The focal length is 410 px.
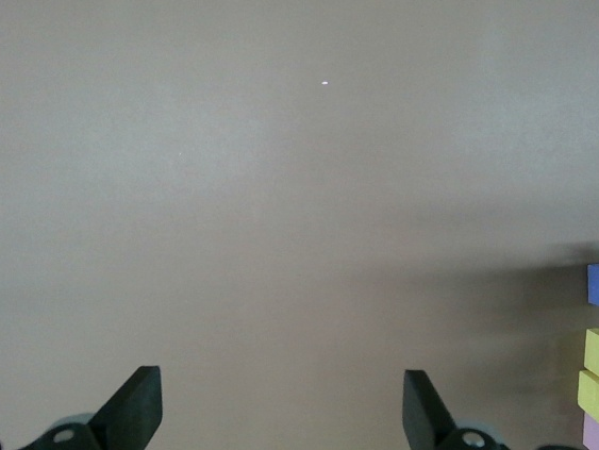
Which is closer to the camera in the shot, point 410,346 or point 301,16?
point 301,16

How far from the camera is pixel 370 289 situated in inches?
24.74

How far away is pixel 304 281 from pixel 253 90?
290 millimetres

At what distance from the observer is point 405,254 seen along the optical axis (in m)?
0.62

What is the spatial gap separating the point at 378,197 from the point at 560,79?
307mm

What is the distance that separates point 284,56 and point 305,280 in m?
0.33

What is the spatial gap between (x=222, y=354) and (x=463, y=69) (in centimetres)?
55.9

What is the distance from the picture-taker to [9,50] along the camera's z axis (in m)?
0.60

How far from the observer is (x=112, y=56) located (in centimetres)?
60.0

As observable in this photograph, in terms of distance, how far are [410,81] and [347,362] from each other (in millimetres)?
433

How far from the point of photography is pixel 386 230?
2.021 feet

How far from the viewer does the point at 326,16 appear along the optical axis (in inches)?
22.89

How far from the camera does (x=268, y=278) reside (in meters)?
0.63

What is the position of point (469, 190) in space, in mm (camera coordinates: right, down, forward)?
(252, -50, 604)

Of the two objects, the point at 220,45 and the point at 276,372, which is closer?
the point at 220,45

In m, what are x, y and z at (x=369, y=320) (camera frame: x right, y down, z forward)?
(0.109, 0.149, 0.634)

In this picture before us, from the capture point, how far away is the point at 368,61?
58.7 centimetres

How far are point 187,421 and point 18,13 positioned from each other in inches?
26.02

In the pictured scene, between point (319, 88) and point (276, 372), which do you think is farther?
point (276, 372)

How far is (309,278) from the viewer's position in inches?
24.80

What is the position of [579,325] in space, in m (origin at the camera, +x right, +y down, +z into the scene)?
(0.436, 0.156, 0.623)
